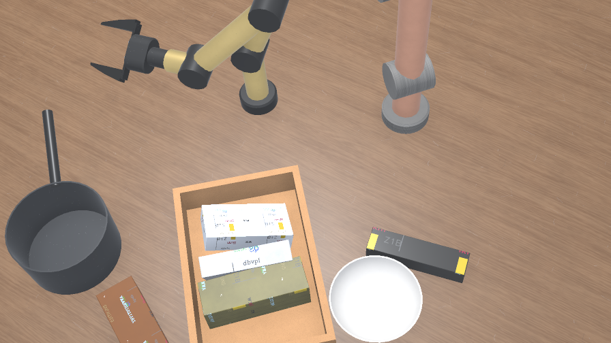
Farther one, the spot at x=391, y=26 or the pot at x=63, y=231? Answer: spot at x=391, y=26
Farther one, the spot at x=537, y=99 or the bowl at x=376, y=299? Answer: spot at x=537, y=99
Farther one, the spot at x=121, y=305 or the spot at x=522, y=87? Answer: spot at x=522, y=87
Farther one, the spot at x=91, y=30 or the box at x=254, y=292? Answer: spot at x=91, y=30
